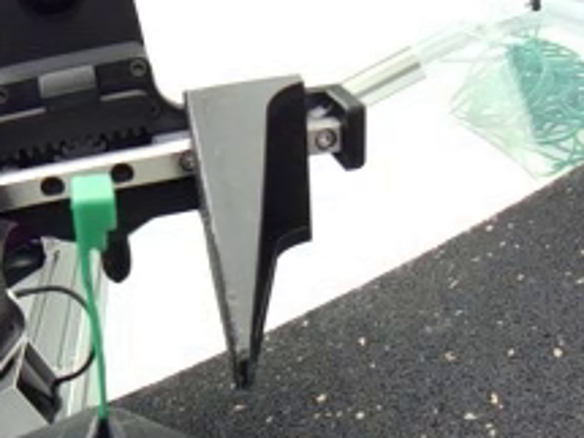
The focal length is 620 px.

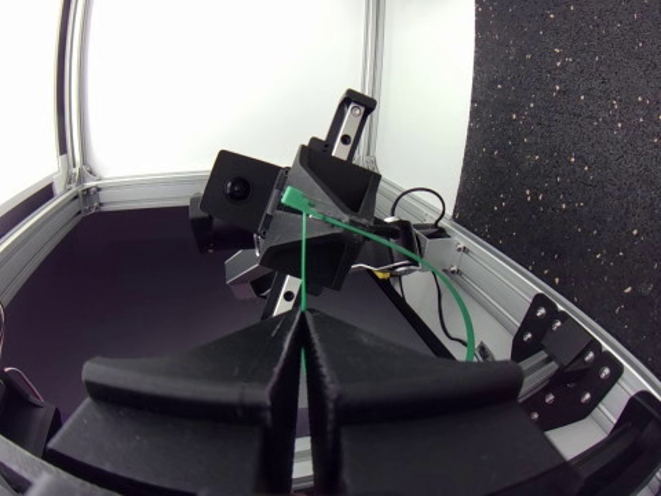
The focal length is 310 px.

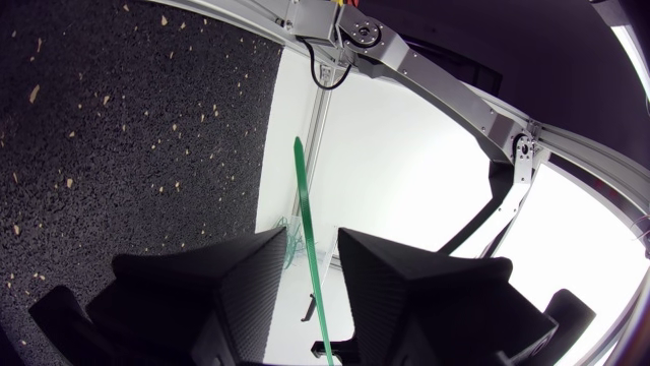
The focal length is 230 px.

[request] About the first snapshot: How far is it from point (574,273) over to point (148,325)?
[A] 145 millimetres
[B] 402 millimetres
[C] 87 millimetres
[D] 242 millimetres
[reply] [B]
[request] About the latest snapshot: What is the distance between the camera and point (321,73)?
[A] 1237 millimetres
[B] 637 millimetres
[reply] [B]
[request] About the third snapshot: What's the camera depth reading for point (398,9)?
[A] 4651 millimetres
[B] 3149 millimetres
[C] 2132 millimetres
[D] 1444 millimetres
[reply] [C]
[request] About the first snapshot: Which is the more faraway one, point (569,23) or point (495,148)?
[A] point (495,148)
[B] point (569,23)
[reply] [A]
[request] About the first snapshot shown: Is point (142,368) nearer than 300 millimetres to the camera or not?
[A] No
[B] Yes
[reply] [A]
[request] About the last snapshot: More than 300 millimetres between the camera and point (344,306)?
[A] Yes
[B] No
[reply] [A]
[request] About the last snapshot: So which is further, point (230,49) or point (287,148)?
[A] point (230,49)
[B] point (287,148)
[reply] [B]
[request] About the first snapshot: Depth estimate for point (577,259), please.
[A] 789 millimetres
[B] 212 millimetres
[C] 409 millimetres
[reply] [C]
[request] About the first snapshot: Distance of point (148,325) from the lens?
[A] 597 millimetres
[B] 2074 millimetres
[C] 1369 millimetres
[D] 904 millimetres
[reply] [A]
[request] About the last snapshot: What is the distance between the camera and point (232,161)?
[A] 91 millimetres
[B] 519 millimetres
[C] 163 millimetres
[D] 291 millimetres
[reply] [D]
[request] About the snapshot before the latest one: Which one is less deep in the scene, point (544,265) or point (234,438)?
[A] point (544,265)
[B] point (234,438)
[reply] [B]
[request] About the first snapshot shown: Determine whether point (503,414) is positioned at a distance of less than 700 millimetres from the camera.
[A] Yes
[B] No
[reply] [A]
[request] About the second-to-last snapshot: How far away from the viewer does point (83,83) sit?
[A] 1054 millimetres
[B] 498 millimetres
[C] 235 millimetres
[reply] [B]
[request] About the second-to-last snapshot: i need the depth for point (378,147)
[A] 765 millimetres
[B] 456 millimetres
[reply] [A]
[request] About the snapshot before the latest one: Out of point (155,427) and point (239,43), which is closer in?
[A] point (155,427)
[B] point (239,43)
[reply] [A]
